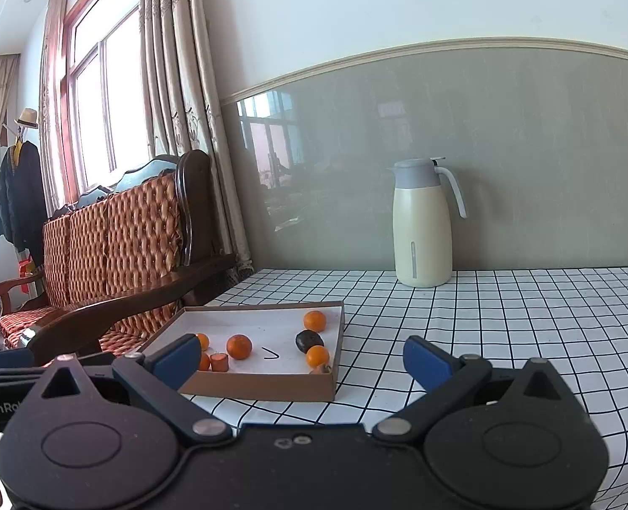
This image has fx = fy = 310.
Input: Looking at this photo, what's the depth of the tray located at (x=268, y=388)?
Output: Roughly 373 millimetres
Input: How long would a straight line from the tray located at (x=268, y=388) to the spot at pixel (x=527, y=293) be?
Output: Roughly 522 millimetres
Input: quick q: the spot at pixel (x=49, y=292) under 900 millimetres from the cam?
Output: No
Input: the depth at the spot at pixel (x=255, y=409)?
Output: Roughly 367 millimetres
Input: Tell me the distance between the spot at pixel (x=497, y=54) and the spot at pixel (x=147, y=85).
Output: Roughly 1092 millimetres
